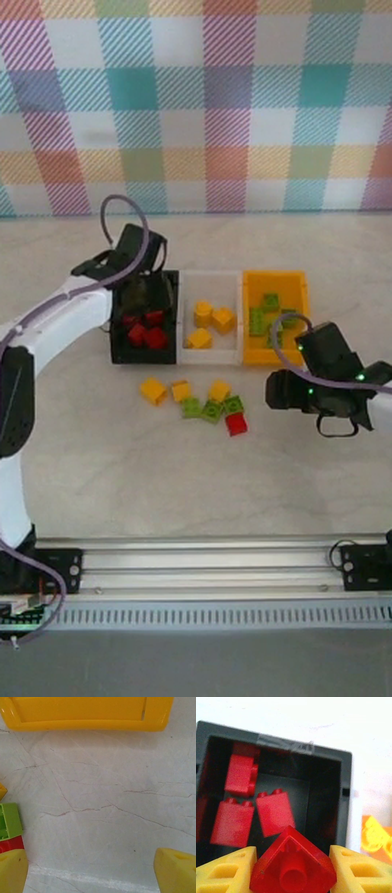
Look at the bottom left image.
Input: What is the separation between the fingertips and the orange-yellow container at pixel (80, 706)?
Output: 9.5 cm
